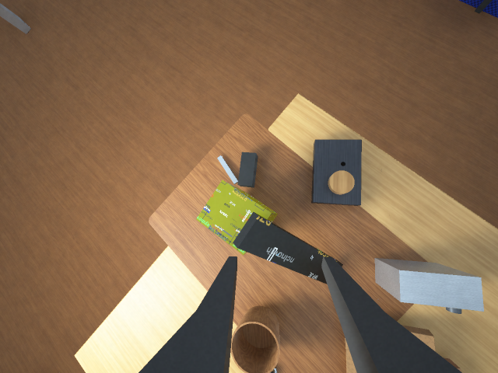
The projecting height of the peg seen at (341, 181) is 14 millimetres.
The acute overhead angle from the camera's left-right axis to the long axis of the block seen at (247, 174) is 83°.
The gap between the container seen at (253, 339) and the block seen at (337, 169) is 194 millimetres.
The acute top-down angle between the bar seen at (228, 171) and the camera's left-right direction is 56°.
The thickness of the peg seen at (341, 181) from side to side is 37 millimetres.
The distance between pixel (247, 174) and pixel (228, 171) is 47 millimetres.
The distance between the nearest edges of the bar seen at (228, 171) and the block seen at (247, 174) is 5 millimetres.
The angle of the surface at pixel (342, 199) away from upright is 89°.
